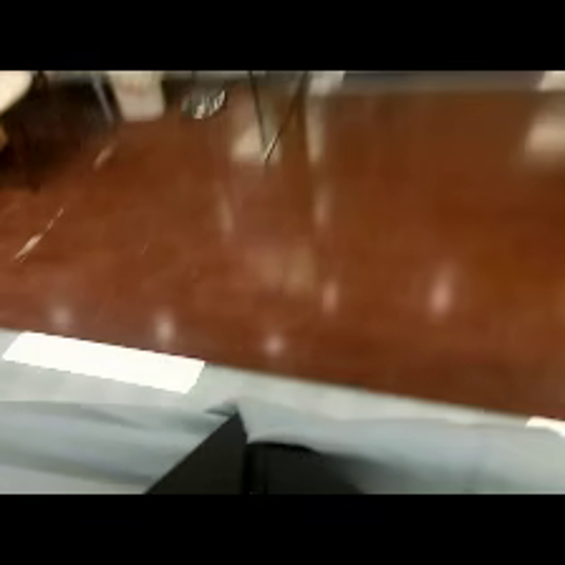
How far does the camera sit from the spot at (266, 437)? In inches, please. Around 6.6 in
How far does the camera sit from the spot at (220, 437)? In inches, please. Around 6.6 in
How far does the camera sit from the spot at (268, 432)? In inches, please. Around 6.7 in
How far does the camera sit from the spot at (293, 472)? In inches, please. Around 5.6 in
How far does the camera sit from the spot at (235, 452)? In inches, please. Around 6.1 in
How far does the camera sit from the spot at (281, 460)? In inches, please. Around 5.9 in
